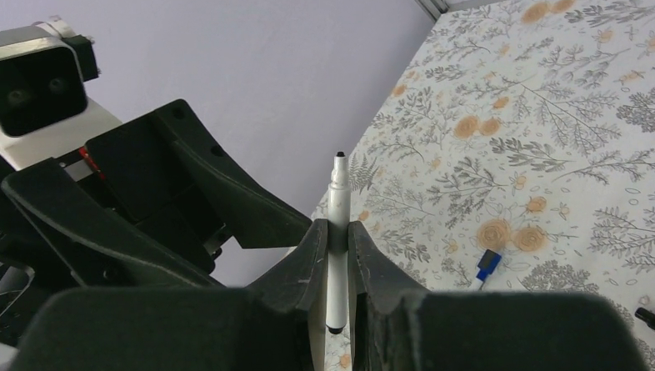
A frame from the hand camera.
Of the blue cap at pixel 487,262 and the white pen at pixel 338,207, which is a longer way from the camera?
blue cap
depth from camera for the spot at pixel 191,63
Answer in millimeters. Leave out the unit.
617
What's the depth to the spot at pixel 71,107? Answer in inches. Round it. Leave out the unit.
8
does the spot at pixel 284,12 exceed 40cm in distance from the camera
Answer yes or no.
yes
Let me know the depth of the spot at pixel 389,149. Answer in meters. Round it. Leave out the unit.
0.63
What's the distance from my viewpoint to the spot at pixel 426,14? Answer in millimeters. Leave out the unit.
768
